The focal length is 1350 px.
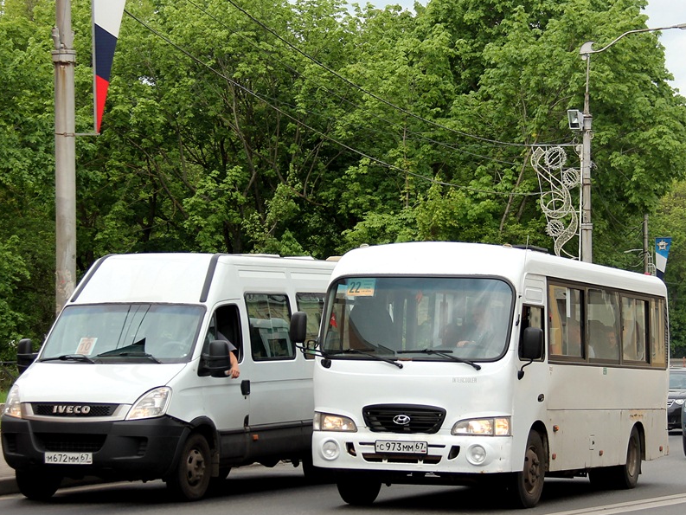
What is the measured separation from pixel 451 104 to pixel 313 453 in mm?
31313

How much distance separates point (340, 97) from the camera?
1697 inches

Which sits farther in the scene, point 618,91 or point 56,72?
point 618,91

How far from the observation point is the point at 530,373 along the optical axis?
13.1 meters

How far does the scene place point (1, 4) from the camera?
213ft

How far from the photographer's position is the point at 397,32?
4759 centimetres

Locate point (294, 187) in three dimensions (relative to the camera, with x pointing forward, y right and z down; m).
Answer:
(43.59, -1.56, -2.25)

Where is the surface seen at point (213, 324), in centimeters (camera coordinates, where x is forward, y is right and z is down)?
(1452, -139, 71)

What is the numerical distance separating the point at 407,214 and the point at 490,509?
25.8 meters

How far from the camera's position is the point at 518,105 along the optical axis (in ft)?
135

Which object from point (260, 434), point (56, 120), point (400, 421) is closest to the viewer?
point (400, 421)

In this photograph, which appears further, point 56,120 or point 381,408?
point 56,120

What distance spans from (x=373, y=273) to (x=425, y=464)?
6.71ft

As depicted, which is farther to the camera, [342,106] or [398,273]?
[342,106]

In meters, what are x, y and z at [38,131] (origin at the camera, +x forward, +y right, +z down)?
(40.89, -9.14, -3.79)

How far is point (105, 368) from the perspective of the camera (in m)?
13.7

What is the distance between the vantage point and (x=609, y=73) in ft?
125

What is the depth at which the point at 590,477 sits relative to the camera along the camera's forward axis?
54.3 feet

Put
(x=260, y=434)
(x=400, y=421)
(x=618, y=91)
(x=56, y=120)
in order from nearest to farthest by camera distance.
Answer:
(x=400, y=421) → (x=260, y=434) → (x=56, y=120) → (x=618, y=91)

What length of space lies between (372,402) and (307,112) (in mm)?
31170

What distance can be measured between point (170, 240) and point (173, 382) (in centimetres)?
3255

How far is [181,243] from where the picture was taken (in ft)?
151

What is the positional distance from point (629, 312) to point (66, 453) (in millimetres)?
7309
